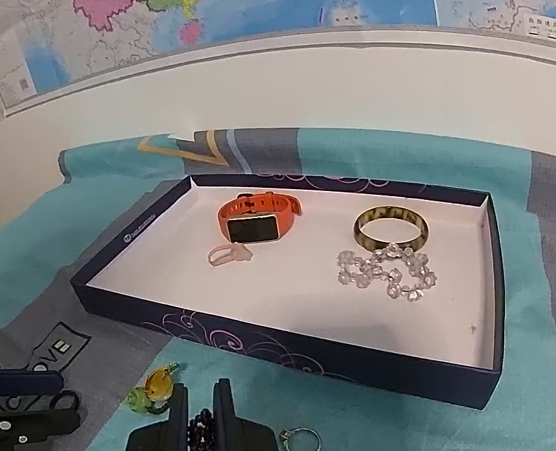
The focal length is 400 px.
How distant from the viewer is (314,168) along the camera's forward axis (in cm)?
44.6

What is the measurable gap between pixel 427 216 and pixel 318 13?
0.23 metres

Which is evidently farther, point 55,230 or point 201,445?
point 55,230

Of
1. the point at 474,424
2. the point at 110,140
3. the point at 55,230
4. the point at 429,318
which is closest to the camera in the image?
the point at 474,424

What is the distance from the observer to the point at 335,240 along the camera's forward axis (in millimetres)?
321

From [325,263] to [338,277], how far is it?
21 mm

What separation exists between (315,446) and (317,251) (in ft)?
0.54

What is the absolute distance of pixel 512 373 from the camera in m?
0.19

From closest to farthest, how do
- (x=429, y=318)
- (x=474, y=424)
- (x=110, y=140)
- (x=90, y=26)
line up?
(x=474, y=424) < (x=429, y=318) < (x=90, y=26) < (x=110, y=140)

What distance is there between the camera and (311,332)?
0.788 ft

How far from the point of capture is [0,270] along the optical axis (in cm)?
37.4

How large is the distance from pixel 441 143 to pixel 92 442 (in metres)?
0.40

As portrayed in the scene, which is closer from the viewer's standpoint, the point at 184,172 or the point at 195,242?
the point at 195,242

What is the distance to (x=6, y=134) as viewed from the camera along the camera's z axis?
2.296 feet

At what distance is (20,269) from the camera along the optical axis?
0.37m

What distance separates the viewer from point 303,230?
1.111 ft

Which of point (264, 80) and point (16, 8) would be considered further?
point (16, 8)

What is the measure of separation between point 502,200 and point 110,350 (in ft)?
1.26

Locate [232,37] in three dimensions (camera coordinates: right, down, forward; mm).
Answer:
(-42, -220, 421)

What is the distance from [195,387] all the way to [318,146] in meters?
0.30

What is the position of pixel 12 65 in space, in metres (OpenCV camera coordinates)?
(-0.465, -0.328, 0.576)

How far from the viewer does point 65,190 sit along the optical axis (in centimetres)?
56.0

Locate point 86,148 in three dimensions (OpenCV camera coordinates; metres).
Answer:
(-0.305, -0.138, 0.590)
